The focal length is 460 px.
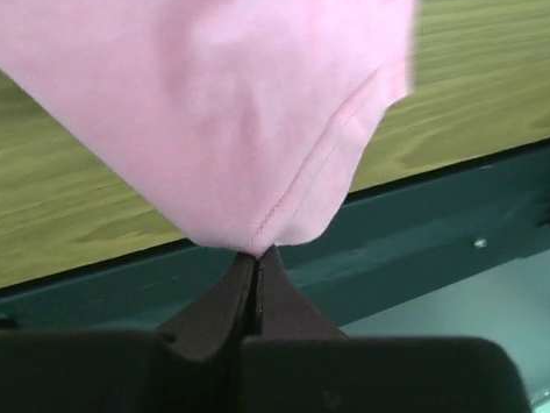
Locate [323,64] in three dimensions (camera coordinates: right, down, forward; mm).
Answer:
(23, -66, 209)

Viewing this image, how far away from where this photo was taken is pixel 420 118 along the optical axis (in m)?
0.266

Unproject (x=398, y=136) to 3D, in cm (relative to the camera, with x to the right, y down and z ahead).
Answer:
(7.3, -4.1, 26.7)

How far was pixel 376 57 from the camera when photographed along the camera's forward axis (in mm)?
221

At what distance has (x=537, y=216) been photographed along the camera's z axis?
39.1 cm

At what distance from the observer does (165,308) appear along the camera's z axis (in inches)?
10.74

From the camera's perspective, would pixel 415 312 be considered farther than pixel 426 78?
Yes

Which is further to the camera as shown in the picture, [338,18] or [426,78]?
[426,78]

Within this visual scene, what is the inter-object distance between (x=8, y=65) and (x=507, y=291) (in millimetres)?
462

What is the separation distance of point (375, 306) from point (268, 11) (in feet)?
0.839

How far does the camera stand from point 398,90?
0.238 metres

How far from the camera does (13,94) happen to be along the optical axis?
17.1 centimetres

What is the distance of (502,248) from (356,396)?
16.35 inches

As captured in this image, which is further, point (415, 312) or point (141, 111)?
point (415, 312)

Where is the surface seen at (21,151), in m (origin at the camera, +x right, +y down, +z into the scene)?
(-0.103, -0.022, 0.184)

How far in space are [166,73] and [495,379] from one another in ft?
0.571

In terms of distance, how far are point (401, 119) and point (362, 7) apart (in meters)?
0.077

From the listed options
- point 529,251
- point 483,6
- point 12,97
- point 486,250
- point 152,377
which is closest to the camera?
point 152,377

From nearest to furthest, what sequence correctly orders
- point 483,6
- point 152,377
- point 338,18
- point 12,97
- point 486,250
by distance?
1. point 152,377
2. point 12,97
3. point 338,18
4. point 483,6
5. point 486,250

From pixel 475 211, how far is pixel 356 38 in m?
0.195

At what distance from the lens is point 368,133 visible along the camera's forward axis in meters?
0.235

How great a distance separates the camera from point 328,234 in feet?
0.963

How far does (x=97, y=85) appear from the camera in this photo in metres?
0.174
